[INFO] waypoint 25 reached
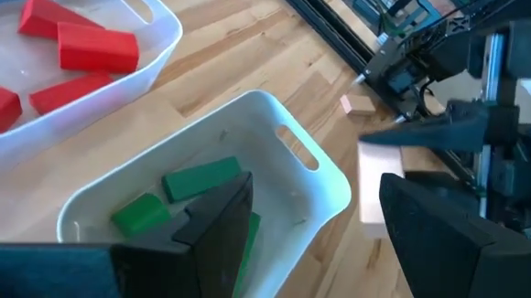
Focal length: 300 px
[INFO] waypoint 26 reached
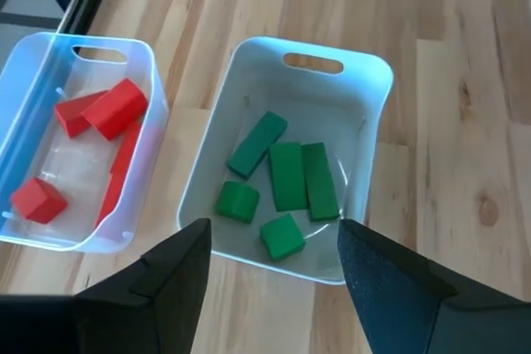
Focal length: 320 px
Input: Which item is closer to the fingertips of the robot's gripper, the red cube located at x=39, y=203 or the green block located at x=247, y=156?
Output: The green block
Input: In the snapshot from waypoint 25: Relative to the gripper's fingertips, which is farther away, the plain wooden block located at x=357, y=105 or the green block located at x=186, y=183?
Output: The plain wooden block
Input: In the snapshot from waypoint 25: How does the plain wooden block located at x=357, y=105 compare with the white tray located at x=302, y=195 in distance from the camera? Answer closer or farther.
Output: Farther
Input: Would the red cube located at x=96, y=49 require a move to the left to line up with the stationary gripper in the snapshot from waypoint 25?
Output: Nope
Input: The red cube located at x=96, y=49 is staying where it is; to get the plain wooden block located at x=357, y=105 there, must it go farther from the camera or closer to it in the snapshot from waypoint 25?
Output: Closer
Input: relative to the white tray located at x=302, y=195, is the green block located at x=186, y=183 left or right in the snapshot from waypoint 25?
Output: Left
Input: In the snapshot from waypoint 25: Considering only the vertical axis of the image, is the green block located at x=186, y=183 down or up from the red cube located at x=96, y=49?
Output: Down
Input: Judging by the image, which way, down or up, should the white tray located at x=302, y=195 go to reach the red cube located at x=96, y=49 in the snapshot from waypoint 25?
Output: Up
